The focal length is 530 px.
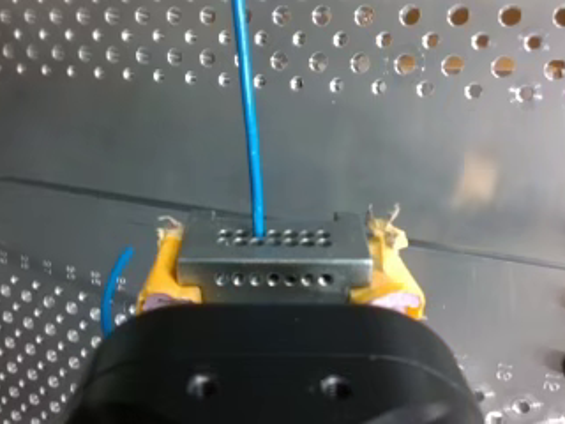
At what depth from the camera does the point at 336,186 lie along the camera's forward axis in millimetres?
260

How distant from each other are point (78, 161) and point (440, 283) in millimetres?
219

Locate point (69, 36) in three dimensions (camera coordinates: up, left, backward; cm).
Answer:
(10.1, 12.2, -30.4)

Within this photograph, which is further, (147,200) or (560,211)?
(147,200)

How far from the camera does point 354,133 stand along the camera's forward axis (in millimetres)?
251

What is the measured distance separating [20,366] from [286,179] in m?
0.257

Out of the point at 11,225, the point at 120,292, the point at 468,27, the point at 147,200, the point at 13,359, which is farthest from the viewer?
the point at 13,359

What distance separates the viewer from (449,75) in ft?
0.756

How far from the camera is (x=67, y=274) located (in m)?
0.343

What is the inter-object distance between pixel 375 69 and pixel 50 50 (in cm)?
19.3

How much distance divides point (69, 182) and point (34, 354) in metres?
0.134

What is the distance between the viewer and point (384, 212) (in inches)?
9.98

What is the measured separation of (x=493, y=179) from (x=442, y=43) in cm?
6.2

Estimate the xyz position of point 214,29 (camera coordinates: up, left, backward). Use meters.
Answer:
(0.092, 0.034, -0.267)

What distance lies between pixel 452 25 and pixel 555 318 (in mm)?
134

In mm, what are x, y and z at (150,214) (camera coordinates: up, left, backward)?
(-2, 77, -307)

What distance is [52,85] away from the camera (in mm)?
315

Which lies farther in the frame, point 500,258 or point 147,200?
point 147,200

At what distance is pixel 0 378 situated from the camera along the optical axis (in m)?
0.392

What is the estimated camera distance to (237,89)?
269 mm

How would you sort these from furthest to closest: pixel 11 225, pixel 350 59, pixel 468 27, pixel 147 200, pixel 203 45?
pixel 11 225 > pixel 147 200 > pixel 203 45 > pixel 350 59 > pixel 468 27

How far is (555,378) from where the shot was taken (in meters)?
0.239

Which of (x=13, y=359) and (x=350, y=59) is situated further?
(x=13, y=359)
